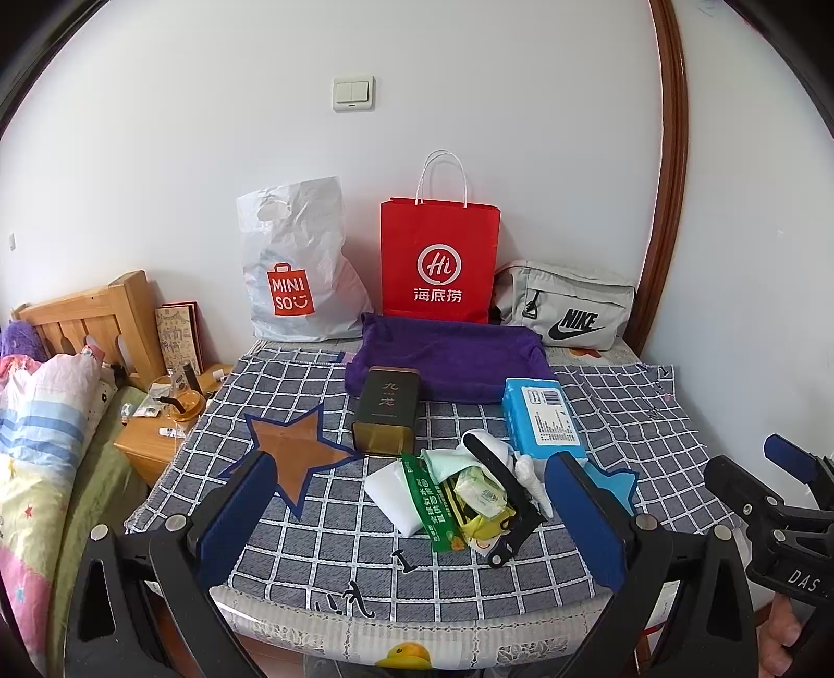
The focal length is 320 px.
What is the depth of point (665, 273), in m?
0.648
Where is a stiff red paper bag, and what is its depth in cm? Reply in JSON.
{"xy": [438, 248], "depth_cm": 58.5}
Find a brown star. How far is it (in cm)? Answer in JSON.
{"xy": [296, 443], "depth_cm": 42.1}
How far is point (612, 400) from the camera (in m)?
0.526
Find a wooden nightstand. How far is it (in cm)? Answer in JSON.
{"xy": [149, 450], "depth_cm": 55.4}
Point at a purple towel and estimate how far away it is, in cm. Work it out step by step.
Pixel: (462, 361)
Opposite edges: (356, 354), (548, 366)
Apparent span = sqrt((548 - 356)**2 + (366 - 354)**2) = 192 px
Actual span ~ 34.9 cm
Distance = focal length * actual span / apparent span = 320 * 34.9 / 192 = 58.2 cm
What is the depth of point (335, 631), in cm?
22.3
